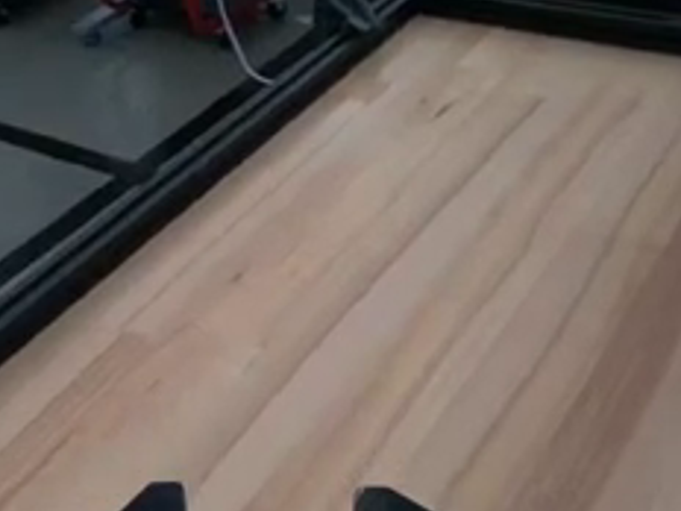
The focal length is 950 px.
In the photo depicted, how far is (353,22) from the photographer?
0.729m

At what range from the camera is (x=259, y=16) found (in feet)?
9.747

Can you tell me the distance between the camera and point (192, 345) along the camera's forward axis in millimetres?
471

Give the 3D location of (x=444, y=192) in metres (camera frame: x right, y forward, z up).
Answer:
(0.058, 0.582, 0.035)

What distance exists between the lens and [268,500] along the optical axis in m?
0.389

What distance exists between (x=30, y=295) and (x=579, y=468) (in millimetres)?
278

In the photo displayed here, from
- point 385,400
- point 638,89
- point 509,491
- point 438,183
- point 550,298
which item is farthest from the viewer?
point 638,89

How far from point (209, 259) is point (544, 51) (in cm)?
32.9

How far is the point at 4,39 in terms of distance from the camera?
116.89 inches

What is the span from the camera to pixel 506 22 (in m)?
0.766

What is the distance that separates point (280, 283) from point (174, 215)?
9.2cm

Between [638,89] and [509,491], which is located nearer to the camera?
[509,491]

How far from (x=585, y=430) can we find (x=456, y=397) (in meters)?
0.056

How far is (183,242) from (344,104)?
0.607 feet

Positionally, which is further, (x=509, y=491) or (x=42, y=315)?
(x=42, y=315)

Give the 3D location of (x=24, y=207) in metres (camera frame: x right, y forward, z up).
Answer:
(-0.741, 2.179, 0.117)

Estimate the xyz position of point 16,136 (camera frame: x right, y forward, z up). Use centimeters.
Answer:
(-85.7, 246.3, 31.7)

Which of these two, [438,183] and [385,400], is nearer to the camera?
[385,400]

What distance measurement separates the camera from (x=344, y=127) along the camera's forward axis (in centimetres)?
64.9

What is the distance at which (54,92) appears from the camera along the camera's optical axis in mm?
2670

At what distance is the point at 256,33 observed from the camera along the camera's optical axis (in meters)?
2.930

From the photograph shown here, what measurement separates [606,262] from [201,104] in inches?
84.83

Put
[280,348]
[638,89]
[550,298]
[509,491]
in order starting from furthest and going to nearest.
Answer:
[638,89] > [550,298] > [280,348] > [509,491]
